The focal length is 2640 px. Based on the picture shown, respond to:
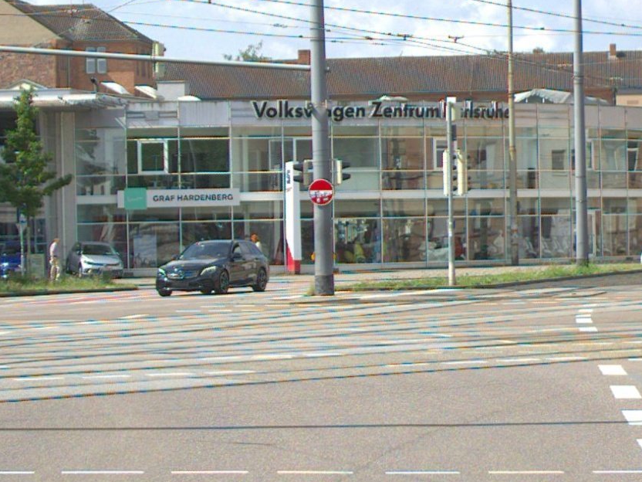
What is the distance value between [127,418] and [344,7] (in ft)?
132

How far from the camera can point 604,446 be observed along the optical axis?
1975cm

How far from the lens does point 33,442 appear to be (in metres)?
20.0

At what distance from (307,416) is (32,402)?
3079 mm

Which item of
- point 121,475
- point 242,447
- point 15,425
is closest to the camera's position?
point 121,475

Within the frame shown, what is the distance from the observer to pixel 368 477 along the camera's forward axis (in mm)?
17375

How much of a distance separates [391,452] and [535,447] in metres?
1.14

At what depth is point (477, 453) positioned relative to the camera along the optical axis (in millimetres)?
19262

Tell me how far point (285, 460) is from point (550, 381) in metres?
8.37

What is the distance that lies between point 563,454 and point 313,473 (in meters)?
2.45

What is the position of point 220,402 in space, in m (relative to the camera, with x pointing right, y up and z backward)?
(-0.92, -1.47, -24.17)

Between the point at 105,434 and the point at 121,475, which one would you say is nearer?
the point at 121,475

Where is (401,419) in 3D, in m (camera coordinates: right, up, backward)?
(0.68, -1.50, -22.32)

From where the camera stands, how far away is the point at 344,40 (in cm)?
6203

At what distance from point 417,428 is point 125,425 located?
2382 millimetres

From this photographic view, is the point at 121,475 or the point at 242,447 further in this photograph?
the point at 242,447

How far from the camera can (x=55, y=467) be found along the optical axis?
17.9 metres

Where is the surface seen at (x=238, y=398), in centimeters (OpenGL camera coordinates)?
(-75, -145, -2441)

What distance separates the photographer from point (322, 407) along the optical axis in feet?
77.3

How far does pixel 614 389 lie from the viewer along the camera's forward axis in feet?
84.4

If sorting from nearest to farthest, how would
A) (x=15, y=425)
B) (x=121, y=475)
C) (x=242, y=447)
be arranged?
(x=121, y=475), (x=242, y=447), (x=15, y=425)

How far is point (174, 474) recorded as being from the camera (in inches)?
684
